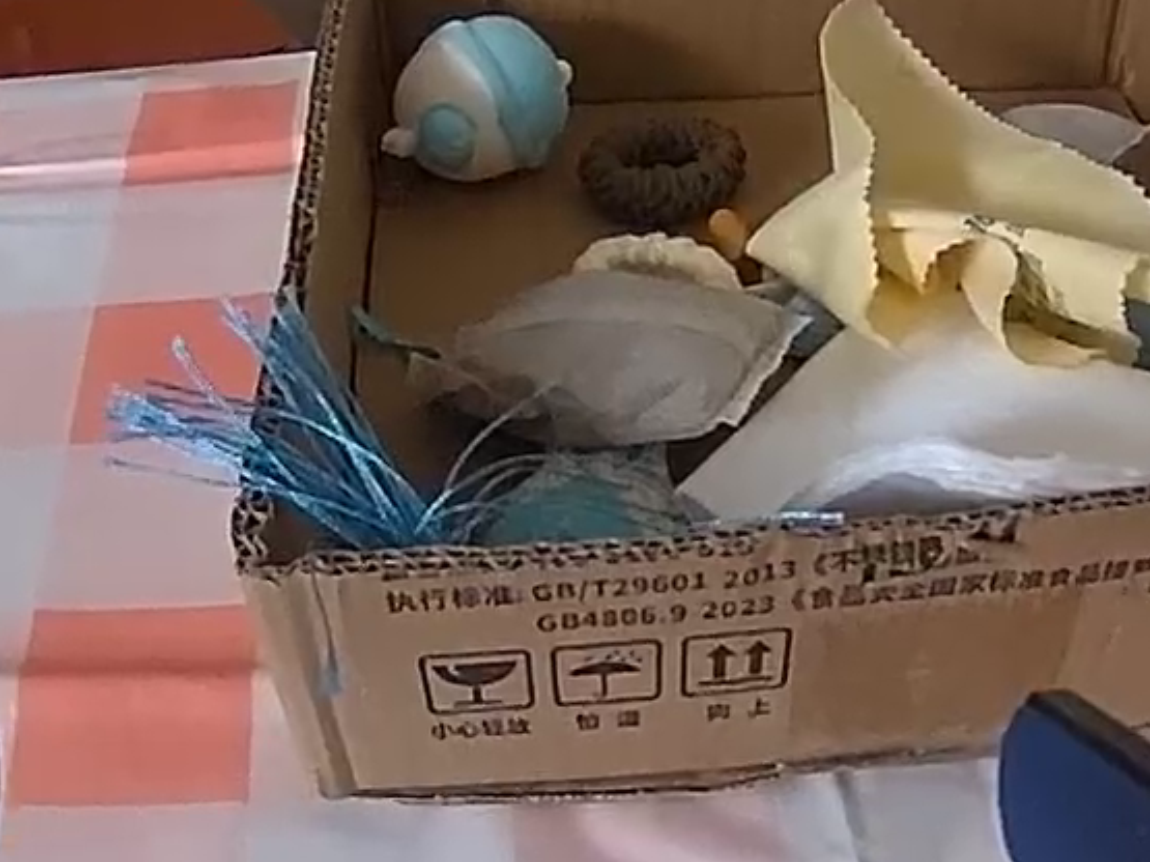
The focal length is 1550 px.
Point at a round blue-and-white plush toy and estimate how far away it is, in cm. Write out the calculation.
Pixel: (481, 98)
Edges: (392, 99), (568, 99)
Size in the image = 568 − 392 = 176 px
Physical size ≈ 5.0 cm
Distance from the camera = focal length × physical size / size in the image = 1550 × 5.0 / 176 = 44.0 cm
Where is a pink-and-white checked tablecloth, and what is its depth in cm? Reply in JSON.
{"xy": [21, 274], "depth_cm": 45.5}
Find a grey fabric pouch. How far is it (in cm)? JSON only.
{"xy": [622, 357], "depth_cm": 33.5}
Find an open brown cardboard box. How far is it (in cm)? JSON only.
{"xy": [850, 647], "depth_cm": 28.2}
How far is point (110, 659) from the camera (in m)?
0.347
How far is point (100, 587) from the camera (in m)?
0.364
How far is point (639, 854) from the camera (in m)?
0.304
